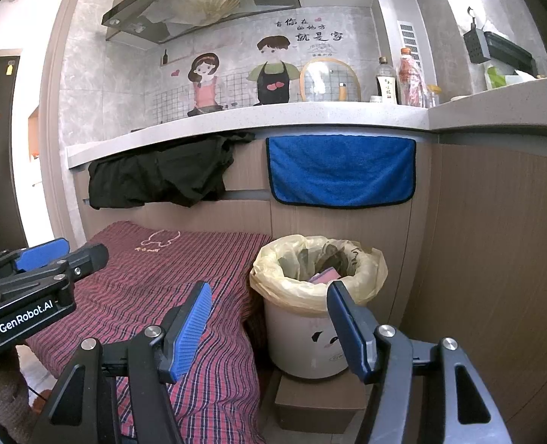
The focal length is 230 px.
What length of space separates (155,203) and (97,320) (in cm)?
47.0

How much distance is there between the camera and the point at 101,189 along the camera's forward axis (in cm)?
67.9

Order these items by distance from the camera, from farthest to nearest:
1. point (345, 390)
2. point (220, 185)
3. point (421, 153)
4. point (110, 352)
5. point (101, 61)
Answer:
1. point (101, 61)
2. point (220, 185)
3. point (421, 153)
4. point (345, 390)
5. point (110, 352)

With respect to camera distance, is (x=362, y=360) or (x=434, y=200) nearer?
(x=362, y=360)

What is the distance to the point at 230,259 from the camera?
500 mm

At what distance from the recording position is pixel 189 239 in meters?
0.625

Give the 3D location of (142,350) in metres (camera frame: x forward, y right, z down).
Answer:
(0.061, -0.045, 0.044)

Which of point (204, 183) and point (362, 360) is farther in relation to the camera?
point (204, 183)

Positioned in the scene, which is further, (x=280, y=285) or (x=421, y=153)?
(x=421, y=153)

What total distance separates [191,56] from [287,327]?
139.2 centimetres

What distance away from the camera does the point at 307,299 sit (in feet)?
1.209

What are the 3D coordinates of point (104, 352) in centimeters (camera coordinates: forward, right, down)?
(6.0, -6.3, 4.9)

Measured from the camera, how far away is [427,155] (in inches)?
18.04

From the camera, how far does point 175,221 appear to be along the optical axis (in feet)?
2.249

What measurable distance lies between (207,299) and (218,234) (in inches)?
21.27

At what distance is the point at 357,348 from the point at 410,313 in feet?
2.134

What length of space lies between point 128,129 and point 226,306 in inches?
49.27

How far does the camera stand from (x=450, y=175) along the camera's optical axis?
0.371 metres

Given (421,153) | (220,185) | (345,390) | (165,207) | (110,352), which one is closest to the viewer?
(110,352)

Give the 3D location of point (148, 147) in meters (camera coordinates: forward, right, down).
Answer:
(0.627, -0.391, -0.234)

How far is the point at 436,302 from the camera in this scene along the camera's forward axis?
410 millimetres

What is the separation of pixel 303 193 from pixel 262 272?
216mm

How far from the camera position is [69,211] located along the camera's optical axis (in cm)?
76.2
